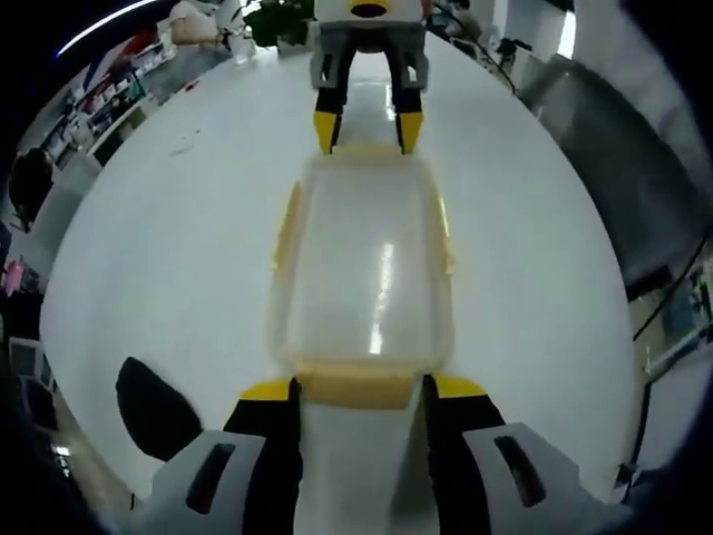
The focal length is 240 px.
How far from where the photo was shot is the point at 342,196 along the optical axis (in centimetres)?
18.7

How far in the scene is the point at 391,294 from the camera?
14.9 cm

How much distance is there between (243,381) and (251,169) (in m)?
0.200

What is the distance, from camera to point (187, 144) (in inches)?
10.54

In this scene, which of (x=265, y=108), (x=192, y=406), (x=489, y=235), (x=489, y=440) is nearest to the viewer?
(x=489, y=440)

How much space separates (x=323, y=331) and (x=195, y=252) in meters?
0.138

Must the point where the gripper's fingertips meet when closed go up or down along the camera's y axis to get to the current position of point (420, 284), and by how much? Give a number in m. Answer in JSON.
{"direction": "up", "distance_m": 0.040}

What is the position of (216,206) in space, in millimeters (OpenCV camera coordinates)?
(-141, -60, 192)

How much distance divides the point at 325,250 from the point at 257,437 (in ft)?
0.421

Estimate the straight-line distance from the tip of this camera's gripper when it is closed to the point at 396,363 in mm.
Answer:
24

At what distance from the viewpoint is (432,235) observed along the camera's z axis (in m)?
0.168

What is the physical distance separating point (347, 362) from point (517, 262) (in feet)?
0.477

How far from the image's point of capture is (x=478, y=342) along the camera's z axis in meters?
0.133

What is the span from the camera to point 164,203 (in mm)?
206

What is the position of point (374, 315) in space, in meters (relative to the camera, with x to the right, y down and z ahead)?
(0.007, 0.029, 0.144)

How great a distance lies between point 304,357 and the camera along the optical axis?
0.437 feet

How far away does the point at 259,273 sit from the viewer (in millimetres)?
159

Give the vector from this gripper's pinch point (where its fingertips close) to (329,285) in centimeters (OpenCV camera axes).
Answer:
(-1.9, -3.9, 2.9)

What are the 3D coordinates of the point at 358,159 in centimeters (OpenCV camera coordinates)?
(-0.4, -10.1, 20.4)

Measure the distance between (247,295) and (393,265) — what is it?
0.104m

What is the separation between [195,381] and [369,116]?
32.3 centimetres

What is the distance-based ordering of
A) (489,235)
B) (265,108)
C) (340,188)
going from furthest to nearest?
(265,108), (340,188), (489,235)

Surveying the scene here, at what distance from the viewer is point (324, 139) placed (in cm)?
18.6

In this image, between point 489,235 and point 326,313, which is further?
point 489,235

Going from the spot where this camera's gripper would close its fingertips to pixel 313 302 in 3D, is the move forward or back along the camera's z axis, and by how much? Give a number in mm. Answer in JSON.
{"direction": "forward", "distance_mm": 24}

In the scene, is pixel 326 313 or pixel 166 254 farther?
pixel 166 254

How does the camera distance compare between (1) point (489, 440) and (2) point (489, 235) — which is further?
(2) point (489, 235)
